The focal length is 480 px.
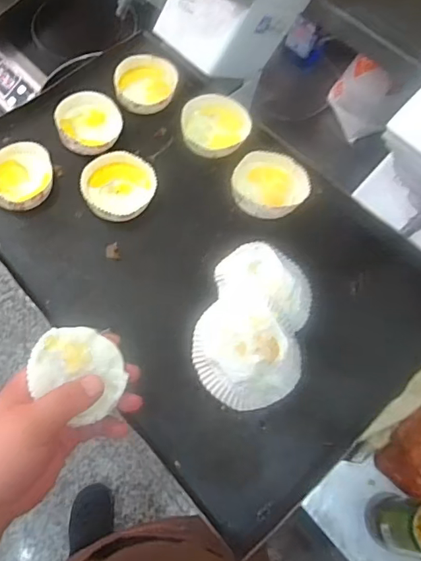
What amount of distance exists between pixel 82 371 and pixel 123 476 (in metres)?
1.224

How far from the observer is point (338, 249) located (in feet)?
2.062

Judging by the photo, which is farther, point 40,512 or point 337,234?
point 40,512

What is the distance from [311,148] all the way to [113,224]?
0.686m

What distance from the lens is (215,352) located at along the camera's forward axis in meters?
0.540

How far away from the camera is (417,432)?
2.608ft

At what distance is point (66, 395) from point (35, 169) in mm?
366

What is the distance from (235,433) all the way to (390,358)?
205 mm

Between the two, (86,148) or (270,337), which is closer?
(270,337)

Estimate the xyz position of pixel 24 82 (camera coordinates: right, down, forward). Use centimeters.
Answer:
(-37.2, -39.8, 87.8)

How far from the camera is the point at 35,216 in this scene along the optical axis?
1.965 ft

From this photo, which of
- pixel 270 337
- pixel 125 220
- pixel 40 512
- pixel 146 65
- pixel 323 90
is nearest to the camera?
pixel 270 337

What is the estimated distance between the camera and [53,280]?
561 mm

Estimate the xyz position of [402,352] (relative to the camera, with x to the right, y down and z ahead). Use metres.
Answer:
(0.211, 0.080, 0.617)

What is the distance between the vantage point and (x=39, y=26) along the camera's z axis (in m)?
0.926

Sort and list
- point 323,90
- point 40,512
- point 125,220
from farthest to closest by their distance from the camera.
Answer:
1. point 40,512
2. point 323,90
3. point 125,220

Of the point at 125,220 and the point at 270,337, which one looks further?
the point at 125,220

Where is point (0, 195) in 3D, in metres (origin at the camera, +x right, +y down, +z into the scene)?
(-0.271, -0.111, 0.568)

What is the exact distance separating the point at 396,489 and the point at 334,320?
0.342 m

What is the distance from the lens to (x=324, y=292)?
24.57 inches

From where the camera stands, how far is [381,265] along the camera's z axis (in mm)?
624

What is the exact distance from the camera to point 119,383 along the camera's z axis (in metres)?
0.393

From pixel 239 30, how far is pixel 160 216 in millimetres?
306
